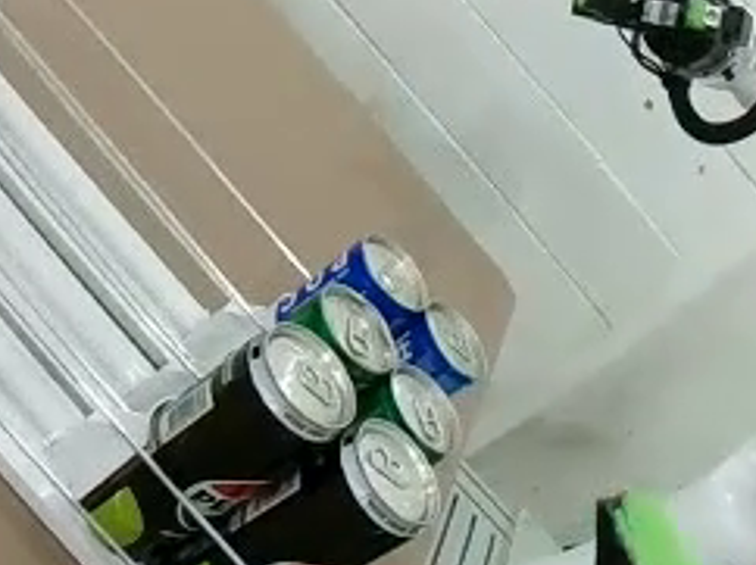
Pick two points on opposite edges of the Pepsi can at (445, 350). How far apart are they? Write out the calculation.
True size ≈ 4.7 cm
Edge pixels: (416, 321), (476, 380)
Apparent size = √((476 − 416)² + (380 − 321)²) = 84 px
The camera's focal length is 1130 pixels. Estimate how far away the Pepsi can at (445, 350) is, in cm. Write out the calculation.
Depth = focal length × true size / apparent size = 1130 × 4.7 / 84 = 63.2 cm
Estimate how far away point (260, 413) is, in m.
0.457
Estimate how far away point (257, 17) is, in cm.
108.0
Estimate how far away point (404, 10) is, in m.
2.058
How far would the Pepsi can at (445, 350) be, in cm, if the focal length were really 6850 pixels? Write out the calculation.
Depth = focal length × true size / apparent size = 6850 × 4.7 / 84 = 383.3 cm
